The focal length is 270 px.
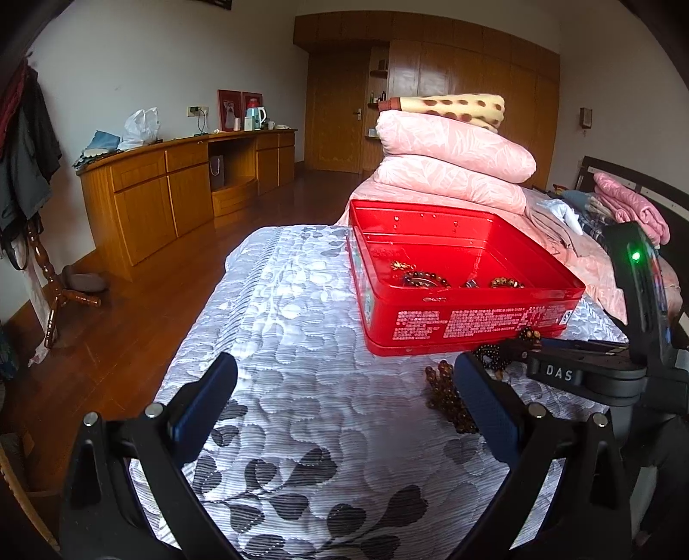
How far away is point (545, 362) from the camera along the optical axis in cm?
12.0

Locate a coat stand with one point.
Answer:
[35,243]

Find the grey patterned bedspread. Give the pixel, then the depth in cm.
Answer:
[310,345], 22.0 cm

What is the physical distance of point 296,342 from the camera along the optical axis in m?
0.221

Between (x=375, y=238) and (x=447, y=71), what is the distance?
3448 millimetres

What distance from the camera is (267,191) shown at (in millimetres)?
2362

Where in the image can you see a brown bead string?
(448, 396)

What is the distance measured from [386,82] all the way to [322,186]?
166.3 centimetres

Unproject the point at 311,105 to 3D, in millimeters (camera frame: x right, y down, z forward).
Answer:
(-548, -2754, 3429)

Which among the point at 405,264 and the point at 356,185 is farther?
the point at 356,185

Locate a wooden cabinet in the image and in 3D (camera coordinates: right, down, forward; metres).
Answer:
[181,181], at (-1.007, -0.618, 1.300)

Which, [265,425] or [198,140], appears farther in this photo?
[198,140]

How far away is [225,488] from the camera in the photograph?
107mm

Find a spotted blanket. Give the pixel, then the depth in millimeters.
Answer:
(459,107), 800 millimeters

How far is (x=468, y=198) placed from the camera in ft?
3.015

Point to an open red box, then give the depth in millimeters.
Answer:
[465, 321], 197 millimeters

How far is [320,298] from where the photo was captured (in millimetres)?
276

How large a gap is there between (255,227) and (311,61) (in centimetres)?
332.5

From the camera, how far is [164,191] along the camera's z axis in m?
1.189

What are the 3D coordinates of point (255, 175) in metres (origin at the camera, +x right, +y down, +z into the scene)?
(-0.804, -0.939, 2.094)

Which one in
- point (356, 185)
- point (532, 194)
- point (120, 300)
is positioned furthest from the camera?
point (356, 185)

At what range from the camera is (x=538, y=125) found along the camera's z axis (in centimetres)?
230.8

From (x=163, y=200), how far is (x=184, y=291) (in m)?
0.591
